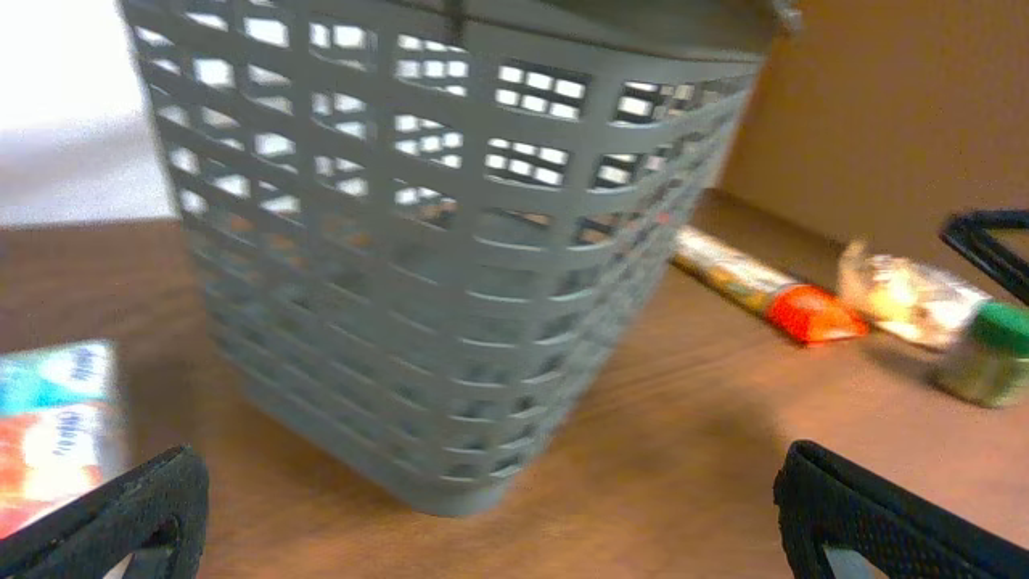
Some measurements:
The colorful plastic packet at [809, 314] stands 3.8 cm high.
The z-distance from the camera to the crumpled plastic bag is 61.2 cm.
